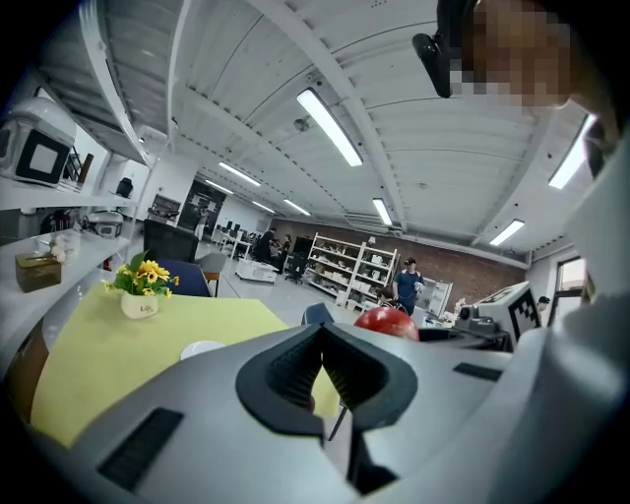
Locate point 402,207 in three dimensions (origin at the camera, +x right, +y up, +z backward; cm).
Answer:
(196.6, 99.6, -311.9)

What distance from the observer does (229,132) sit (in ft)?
7.499

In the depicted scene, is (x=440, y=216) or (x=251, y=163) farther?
(x=251, y=163)

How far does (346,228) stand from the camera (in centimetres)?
511.1

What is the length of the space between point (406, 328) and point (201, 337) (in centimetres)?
54.6

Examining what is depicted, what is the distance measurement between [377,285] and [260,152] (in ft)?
15.066

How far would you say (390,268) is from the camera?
386.2 centimetres

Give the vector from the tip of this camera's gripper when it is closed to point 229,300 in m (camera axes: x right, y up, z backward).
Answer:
(-0.460, -0.209, -0.573)

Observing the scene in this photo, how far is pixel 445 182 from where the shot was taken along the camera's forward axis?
1.872m

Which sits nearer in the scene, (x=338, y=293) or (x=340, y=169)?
(x=340, y=169)

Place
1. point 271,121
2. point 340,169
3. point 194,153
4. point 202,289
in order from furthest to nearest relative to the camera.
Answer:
point 194,153
point 340,169
point 271,121
point 202,289

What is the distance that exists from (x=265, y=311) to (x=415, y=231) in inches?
181.91

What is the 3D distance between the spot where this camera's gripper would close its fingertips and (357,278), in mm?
4638

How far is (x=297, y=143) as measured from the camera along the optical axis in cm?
233.3

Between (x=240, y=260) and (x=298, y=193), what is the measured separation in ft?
8.819

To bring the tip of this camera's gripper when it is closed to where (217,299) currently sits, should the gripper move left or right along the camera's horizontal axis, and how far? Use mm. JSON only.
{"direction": "left", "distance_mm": 501}

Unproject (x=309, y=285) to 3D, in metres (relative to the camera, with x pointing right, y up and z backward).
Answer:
(-0.277, -1.284, -5.202)

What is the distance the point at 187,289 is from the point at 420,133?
2.690 meters

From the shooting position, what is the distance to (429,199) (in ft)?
8.158

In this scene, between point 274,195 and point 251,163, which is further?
point 274,195

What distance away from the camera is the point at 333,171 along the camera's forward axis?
9.533 feet

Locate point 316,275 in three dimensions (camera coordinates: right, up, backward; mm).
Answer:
(-32, -897, -5239)

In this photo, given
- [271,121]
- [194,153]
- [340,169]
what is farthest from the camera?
[194,153]

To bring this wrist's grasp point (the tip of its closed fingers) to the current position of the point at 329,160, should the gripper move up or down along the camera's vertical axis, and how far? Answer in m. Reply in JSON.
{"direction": "up", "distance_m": 1.757}

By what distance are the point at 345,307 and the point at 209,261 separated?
3582mm

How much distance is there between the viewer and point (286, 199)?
4.748 meters

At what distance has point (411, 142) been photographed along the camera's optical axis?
1.511 metres
